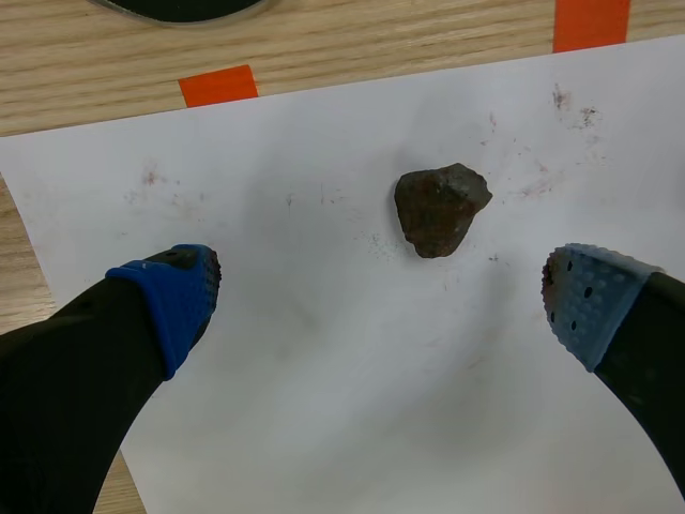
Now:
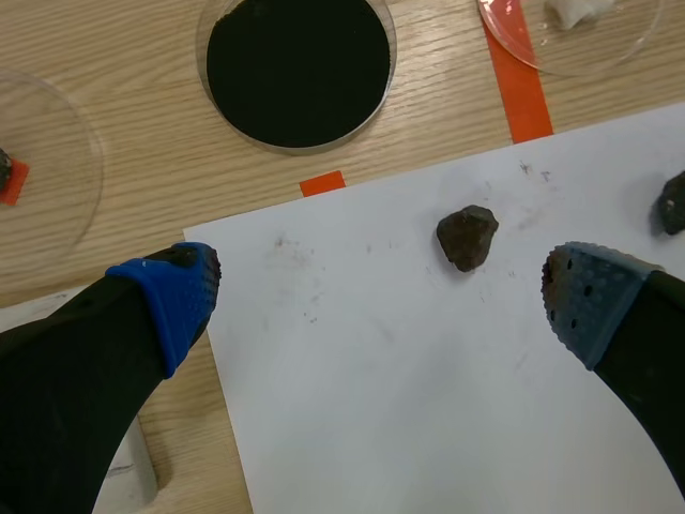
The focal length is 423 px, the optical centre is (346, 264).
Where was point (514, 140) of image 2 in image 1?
[555, 46]
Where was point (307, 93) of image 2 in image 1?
out of view
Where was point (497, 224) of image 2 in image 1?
[488, 197]
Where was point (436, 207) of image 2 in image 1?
[402, 147]
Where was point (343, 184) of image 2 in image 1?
[253, 92]
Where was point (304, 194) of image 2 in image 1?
[188, 102]
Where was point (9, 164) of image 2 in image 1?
out of view
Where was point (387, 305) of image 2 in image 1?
[311, 283]
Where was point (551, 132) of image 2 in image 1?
[623, 37]
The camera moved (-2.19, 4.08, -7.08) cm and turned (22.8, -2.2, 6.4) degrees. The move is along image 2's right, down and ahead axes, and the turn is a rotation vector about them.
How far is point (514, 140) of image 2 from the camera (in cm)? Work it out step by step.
Same point in image 1: (555, 46)
Lens distortion: small
With the camera's turn undone = (555, 46) rotated by (-22.8, 2.2, -6.4) degrees = (535, 209)
Disparity in y = 209 - 140 = 69 px
Pixels from centre = 209 - 264 = -55 px
Depth = (focal length * move down - pixels from centre * move ahead) / disparity = (423 * 4.08 - (-55) * (-7.08)) / 69 = (1725.84 - 389.4) / 69 = 1336.44 / 69 = 19.4 cm
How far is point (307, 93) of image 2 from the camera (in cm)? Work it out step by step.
Same point in image 1: out of view, so can't triangulate
Depth by eye ~ 19.3 cm
